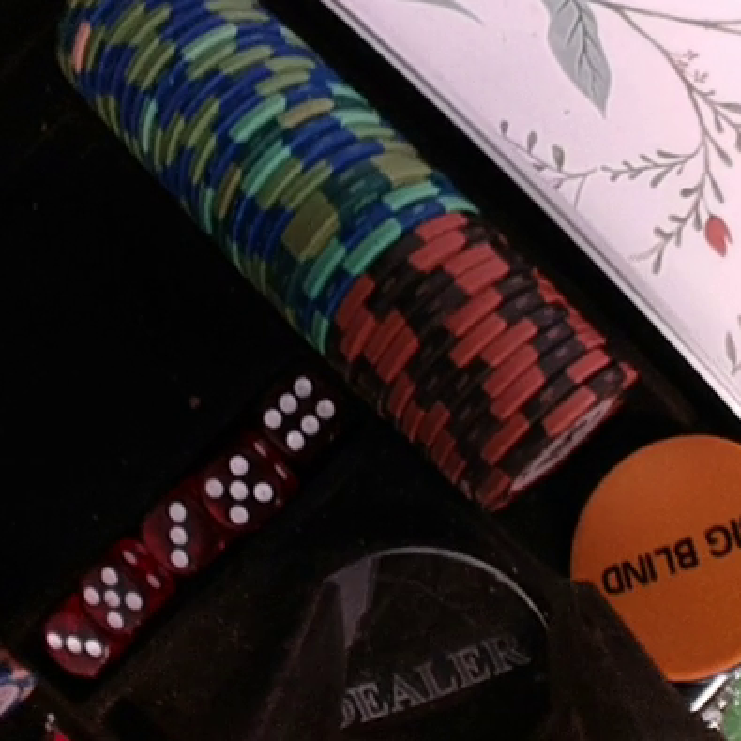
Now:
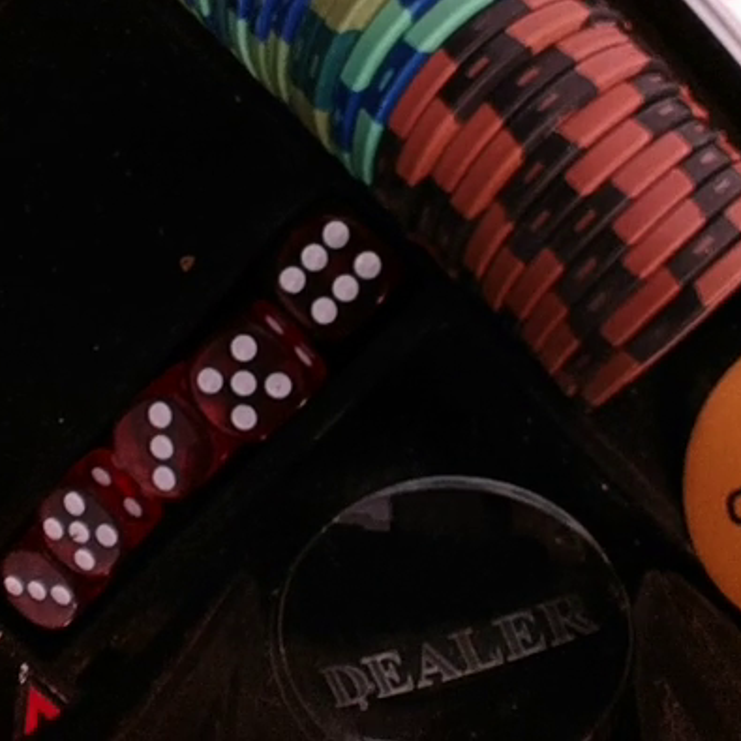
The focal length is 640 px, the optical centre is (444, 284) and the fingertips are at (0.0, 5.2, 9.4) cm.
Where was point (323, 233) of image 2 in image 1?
[294, 386]
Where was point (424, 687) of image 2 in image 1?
[397, 711]
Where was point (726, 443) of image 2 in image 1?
[602, 533]
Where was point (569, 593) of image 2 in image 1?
[504, 633]
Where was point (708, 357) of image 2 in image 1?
[588, 468]
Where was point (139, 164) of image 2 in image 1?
[156, 326]
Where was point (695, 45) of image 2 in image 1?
[556, 246]
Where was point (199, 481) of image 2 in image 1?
[205, 561]
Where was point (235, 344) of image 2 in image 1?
[232, 462]
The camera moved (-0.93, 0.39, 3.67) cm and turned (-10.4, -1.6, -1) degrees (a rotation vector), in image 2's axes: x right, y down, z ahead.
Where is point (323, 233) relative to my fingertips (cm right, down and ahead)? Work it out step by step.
Same point in image 1: (294, 386)
Lens distortion: too large to triangulate
Estimated depth ≈ 8.3 cm
Right of the camera = (x - centre x) * depth / focal length = (323 - 444) * 8.3 / 640 = -1.6 cm
Down from the camera = (y - centre y) * depth / focal length = (233 - 284) * 8.3 / 640 = -0.7 cm
Offset = (right, down, depth) - fingertips = (-1.6, -0.7, 8.3) - (0.0, 5.2, 9.4) = (-1.6, -5.9, -1.1) cm
Between the fingers? no
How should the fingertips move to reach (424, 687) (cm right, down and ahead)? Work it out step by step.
Same point in image 1: (397, 711)
Lens distortion: too large to triangulate
Estimated depth ≈ 9.2 cm
Right of the camera ≈ -0.3 cm
Down from the camera ≈ 6.7 cm
Offset = (right, down, depth) - fingertips = (-0.3, 6.7, 9.2) - (0.0, 5.2, 9.4) = (-0.3, 1.5, -0.2) cm
Between the fingers? maybe
